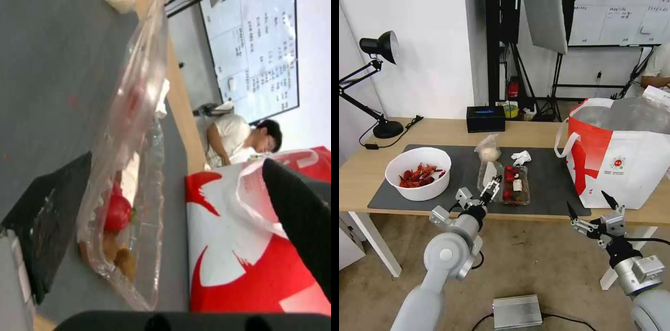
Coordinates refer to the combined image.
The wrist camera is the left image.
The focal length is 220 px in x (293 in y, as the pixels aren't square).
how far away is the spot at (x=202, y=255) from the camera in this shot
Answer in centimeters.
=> 40.1 cm
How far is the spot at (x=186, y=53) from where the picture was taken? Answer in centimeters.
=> 318.7 cm
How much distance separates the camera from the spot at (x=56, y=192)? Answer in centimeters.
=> 8.7 cm
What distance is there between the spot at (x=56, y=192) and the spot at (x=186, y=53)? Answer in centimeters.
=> 334.1 cm
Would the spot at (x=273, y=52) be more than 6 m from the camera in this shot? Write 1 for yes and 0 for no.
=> 0
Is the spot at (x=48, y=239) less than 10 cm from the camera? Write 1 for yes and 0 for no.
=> 1
